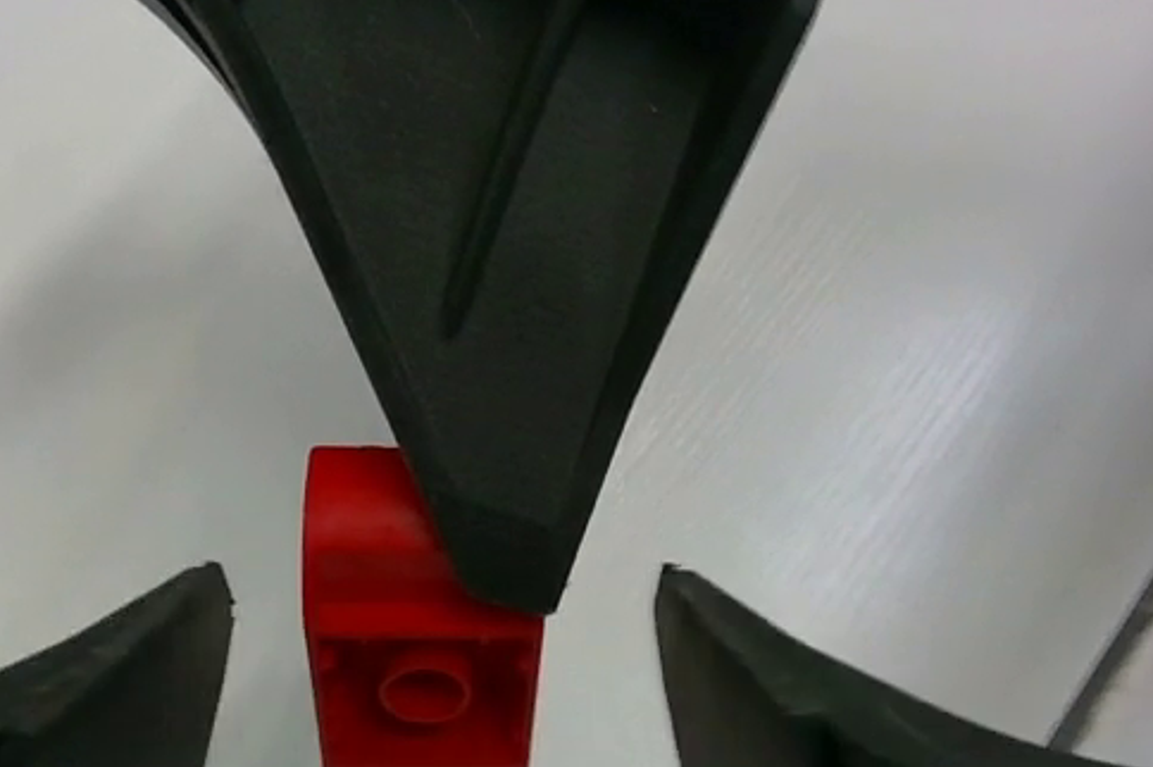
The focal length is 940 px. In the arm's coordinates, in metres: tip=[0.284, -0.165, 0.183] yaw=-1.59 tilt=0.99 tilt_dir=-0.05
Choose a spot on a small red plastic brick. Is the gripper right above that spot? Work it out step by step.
Small red plastic brick: at (427, 670)
Where the gripper would land: (438, 591)
Error right in the picture ≈ -0.001 m
Error up in the picture ≈ -0.011 m
Picture right, in the arm's axes = (cos(yaw), sin(yaw)) = (cos(-1.59), sin(-1.59)) = (-0.019, -1.000)
Picture up, in the arm's axes = (-sin(yaw), cos(yaw)) = (1.000, -0.019)
Move = error right · picture right + error up · picture up = -0.001 · (-0.019, -1.000) + (-0.011) · (1.000, -0.019) = (-0.011, 0.001) m
Goal = tip + move = (0.284, -0.165) + (-0.011, 0.001) = (0.273, -0.164) m
Length of the move = √((-0.011)² + 0.001²) = 0.011 m
Lined up (within 0.02 m)? 0.011 < 0.02, so yes
